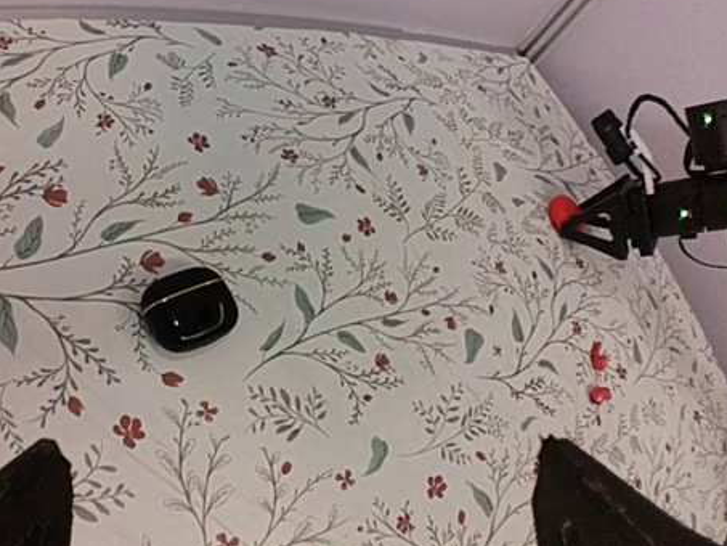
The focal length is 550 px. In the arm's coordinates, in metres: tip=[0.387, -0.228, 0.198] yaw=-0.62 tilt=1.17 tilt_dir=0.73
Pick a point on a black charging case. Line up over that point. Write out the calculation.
Black charging case: at (190, 310)
Spot straight below the gripper: (128, 523)
Error right in the picture ≈ 0.017 m
Error up in the picture ≈ 0.118 m
Picture right, in the arm's axes = (cos(yaw), sin(yaw)) = (cos(-0.62), sin(-0.62)) = (0.814, -0.581)
Picture up, in the arm's axes = (-sin(yaw), cos(yaw)) = (0.581, 0.814)
Move = error right * picture right + error up * picture up = 0.017 * (0.814, -0.581) + 0.118 * (0.581, 0.814) = (0.082, 0.086) m
New position = tip + move = (0.387, -0.228) + (0.082, 0.086) = (0.469, -0.142) m
Length of the move = sqrt(0.082^2 + 0.086^2) = 0.119 m
Lined up already (within 0.02 m)? 0.119 >= 0.02, so no
